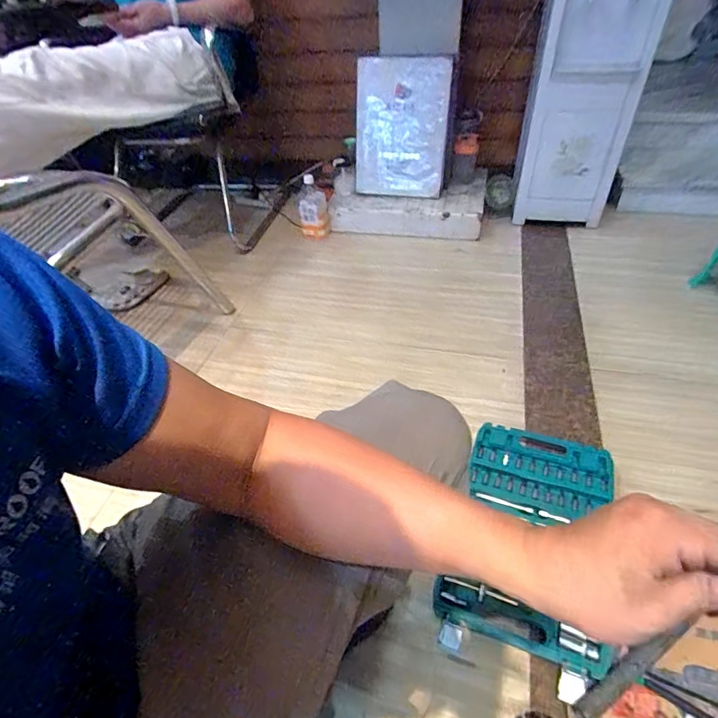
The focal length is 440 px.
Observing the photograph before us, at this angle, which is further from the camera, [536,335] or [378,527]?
[536,335]

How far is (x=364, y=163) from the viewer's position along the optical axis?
154.2cm

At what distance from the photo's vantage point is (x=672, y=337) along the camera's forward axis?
3.833 feet

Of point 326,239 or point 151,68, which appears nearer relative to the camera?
point 151,68

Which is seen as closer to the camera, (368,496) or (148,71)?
(368,496)

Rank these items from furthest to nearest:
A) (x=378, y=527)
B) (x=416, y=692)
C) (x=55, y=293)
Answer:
1. (x=416, y=692)
2. (x=378, y=527)
3. (x=55, y=293)

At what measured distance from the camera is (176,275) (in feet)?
4.521

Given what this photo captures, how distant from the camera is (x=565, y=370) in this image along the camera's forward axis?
1.068 m

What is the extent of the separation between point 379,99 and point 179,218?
100.5 cm

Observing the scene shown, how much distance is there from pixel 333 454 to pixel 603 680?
1.895 feet

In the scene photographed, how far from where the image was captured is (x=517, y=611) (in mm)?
663

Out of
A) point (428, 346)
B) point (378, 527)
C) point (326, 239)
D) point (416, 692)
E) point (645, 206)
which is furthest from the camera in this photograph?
point (645, 206)

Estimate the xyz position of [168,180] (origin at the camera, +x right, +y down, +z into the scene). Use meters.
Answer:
(-0.848, -0.794, 1.965)

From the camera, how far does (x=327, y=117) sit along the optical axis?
1722mm

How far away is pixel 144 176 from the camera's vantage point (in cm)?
203.5

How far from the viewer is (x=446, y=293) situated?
1.318 m

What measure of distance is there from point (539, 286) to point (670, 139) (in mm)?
932

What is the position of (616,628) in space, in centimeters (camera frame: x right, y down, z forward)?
(13.7, 14.3, 23.4)

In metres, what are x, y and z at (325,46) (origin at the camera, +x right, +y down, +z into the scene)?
(-0.116, -1.093, 1.541)

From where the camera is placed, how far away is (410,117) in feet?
4.613

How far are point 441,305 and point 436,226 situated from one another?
351mm

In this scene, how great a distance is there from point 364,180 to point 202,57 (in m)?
0.612

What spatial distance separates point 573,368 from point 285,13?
1.563m
